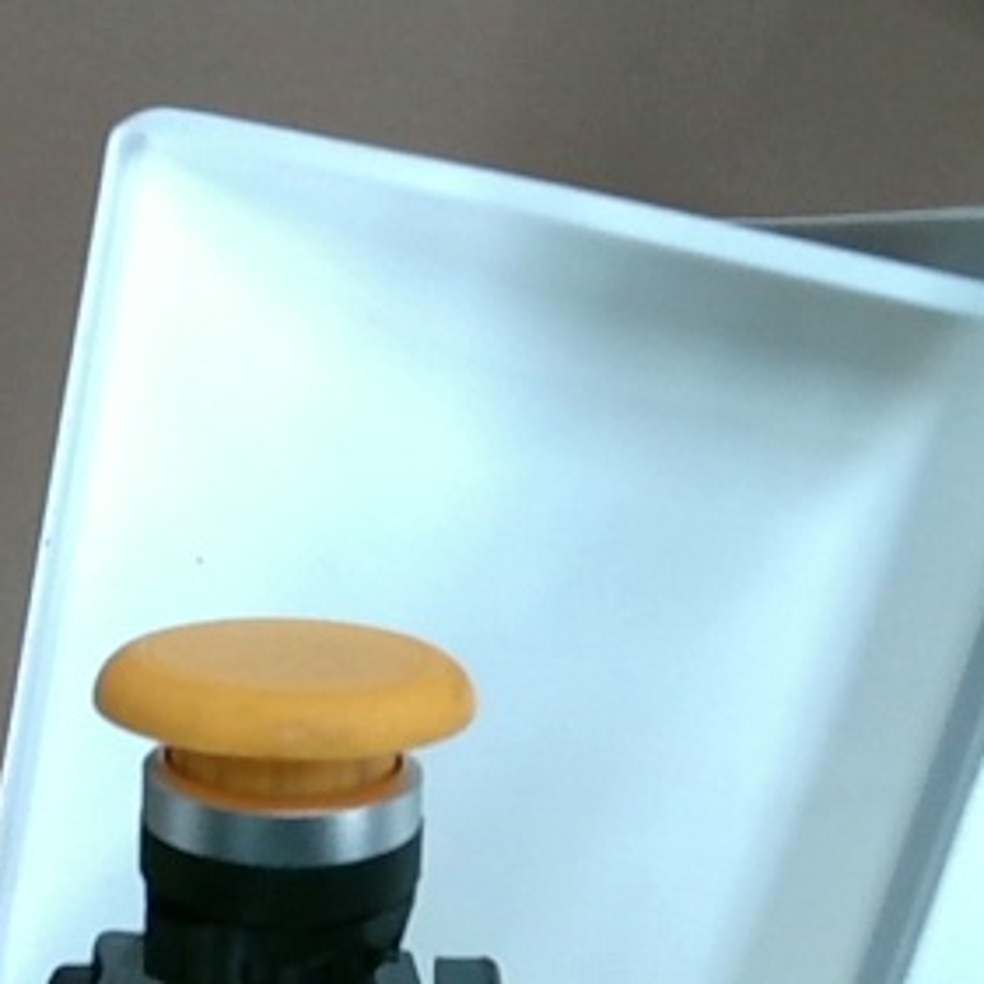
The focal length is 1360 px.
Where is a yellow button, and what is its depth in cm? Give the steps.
Pixel: (271, 709)
Endpoints: (106, 714), (470, 714)
Size in the image = 470 - 106 = 364 px
Real size ≈ 3.9 cm
Distance = focal length * real size / size in the image = 1360 * 3.9 / 364 = 14.6 cm
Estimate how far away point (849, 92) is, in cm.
45.2
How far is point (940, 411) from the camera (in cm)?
25.9
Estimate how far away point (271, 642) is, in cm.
15.5
